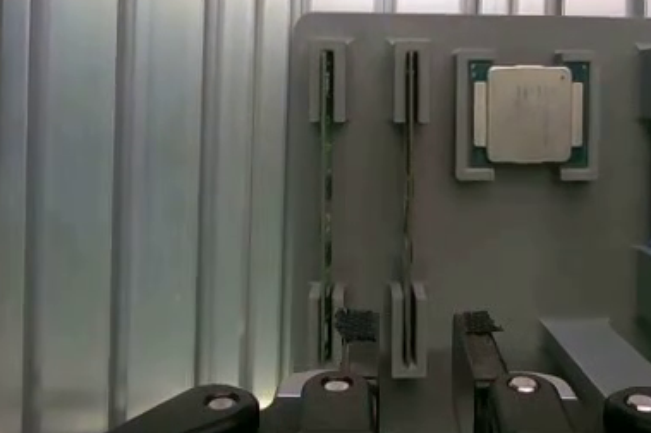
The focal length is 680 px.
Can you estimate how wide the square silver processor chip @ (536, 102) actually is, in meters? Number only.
0.043
